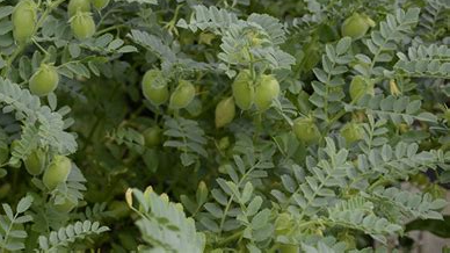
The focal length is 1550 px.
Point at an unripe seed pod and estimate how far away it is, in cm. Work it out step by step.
Position in the image: (242, 91)
Endpoints: (242, 71), (244, 109)
Apparent size = sqrt((244 - 242)^2 + (109 - 71)^2) = 38 px
True size ≈ 2.3 cm
Distance = focal length * true size / apparent size = 1550 * 2.3 / 38 = 93.8 cm
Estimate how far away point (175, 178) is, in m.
1.059
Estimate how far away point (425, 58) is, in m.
0.953
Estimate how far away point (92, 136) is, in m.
1.119
